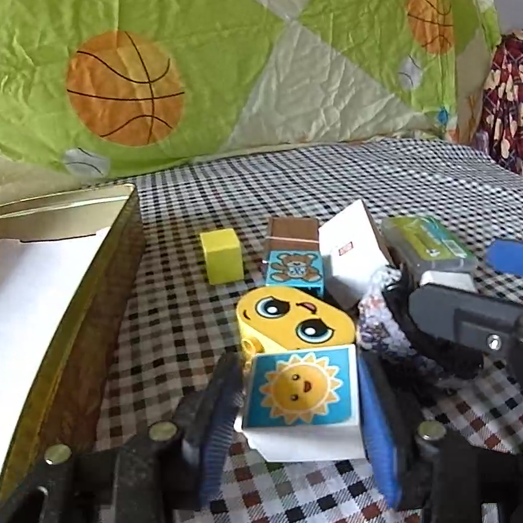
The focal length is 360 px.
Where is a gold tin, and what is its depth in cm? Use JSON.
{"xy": [64, 399], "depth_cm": 11.8}
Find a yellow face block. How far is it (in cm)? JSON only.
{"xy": [279, 319], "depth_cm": 16.8}
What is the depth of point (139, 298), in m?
0.232
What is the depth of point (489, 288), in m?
0.245
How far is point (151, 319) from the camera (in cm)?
21.2
